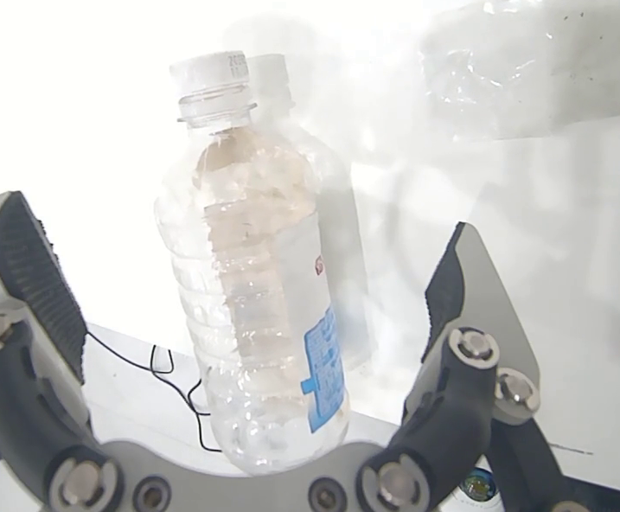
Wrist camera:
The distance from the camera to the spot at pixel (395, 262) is 0.349 meters.
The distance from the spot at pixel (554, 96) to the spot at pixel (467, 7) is 0.077 meters.
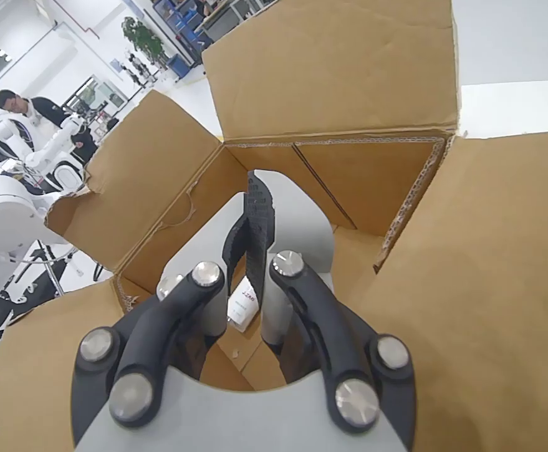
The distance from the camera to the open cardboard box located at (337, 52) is 0.202 meters.
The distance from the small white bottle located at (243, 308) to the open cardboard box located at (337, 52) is 0.306 meters.
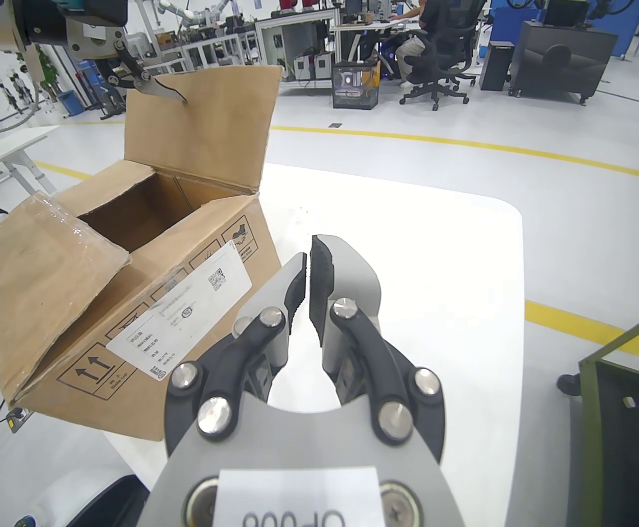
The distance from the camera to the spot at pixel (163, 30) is 4.143 meters.
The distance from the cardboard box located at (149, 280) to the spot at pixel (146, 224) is 0.289 meters.
